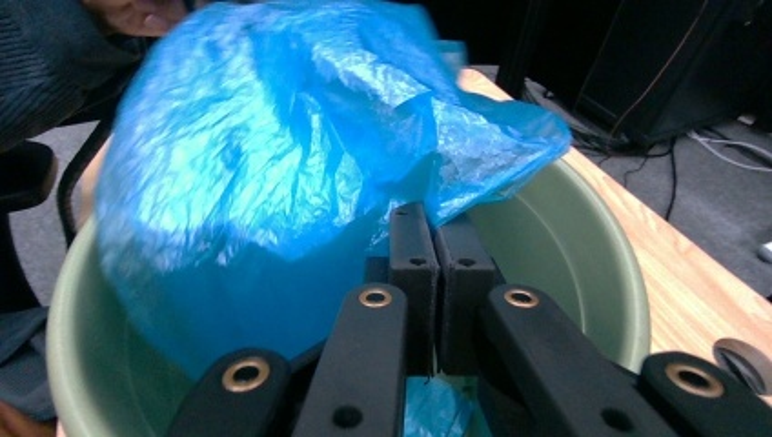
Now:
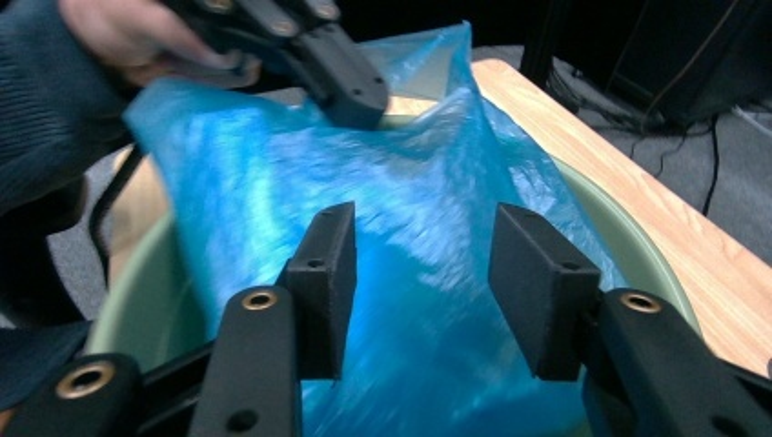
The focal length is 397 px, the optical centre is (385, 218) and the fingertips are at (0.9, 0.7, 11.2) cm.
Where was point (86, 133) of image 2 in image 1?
[68, 76]
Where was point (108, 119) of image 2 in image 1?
[93, 63]
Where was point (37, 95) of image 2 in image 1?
[18, 37]
